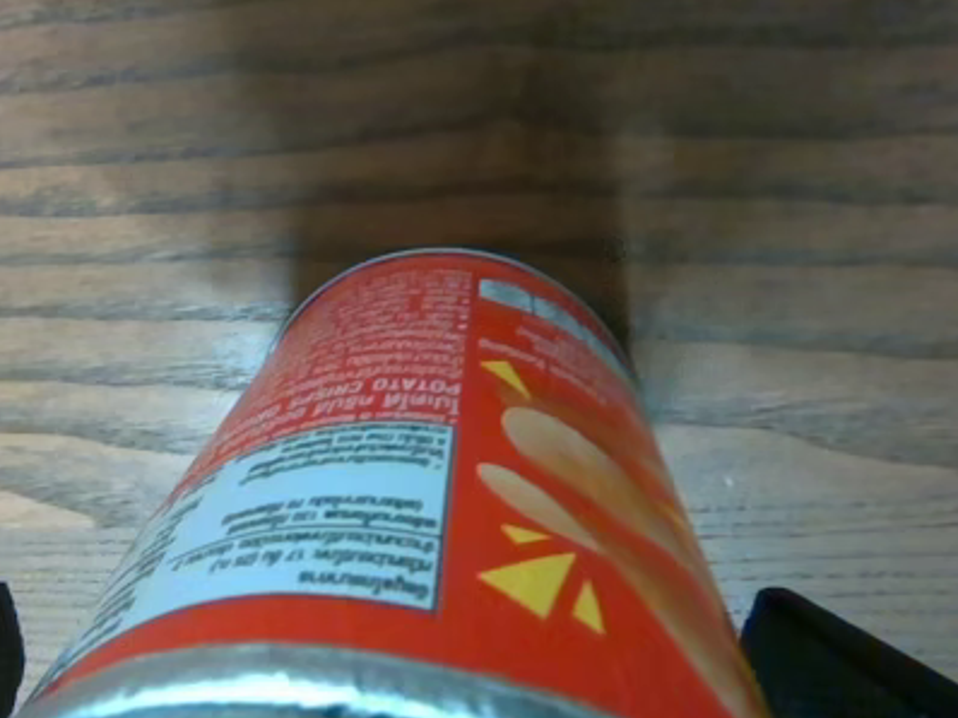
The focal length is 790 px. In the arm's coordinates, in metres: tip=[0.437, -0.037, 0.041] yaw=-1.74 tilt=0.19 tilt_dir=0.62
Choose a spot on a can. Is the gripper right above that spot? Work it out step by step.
Can: at (410, 603)
Going straight down, the gripper lands at: (405, 448)
Error right in the image ≈ 0.008 m
Error up in the image ≈ 0.026 m, ignoring height (the point only appears below the landing spot because of the viewpoint)
Image right, in the arm's axes = (cos(yaw), sin(yaw)) = (cos(-1.74), sin(-1.74)) = (-0.168, -0.986)
Image up, in the arm's axes = (-sin(yaw), cos(yaw)) = (0.986, -0.168)
Move = error right · image right + error up · image up = 0.008 · (-0.168, -0.986) + 0.026 · (0.986, -0.168) = (0.024, -0.012) m
Target = tip + move = (0.437, -0.037) + (0.024, -0.012) = (0.461, -0.049) m
Distance to move = √(0.024² + (-0.012)²) = 0.027 m
Lined up (within 0.02 m)? 0.027 ≥ 0.02, so no
